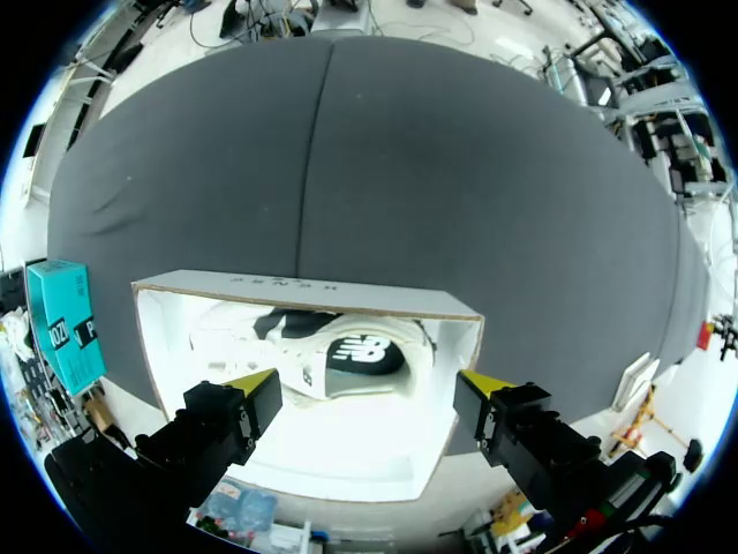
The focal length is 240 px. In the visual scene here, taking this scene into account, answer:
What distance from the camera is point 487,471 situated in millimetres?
358

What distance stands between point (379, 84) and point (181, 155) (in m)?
0.30

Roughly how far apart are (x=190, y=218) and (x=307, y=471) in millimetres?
416

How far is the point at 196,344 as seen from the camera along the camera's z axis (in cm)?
23.1

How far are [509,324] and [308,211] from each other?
0.31 metres

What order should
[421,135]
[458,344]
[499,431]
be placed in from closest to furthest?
1. [499,431]
2. [458,344]
3. [421,135]

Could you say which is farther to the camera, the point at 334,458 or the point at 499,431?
the point at 334,458

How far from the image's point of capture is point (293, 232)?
275mm

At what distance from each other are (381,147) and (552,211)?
267mm

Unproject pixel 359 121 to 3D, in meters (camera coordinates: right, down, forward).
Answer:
(-0.013, -0.199, 0.253)

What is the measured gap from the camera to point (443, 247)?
28.3cm

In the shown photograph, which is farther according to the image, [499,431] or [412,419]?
[412,419]

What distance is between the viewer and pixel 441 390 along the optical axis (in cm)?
25.6

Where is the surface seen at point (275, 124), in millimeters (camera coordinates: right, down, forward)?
(-122, -205, 249)

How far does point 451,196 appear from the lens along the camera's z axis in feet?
0.90

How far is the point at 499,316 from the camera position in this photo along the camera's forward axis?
301mm

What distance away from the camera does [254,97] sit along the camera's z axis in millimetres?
239

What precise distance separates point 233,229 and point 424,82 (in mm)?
324

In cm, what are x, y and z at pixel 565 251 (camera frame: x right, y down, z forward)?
(30.6, -5.0, 28.8)

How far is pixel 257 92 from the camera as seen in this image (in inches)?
9.36

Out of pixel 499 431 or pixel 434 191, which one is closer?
pixel 499 431

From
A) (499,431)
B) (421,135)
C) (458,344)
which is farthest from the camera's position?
(421,135)
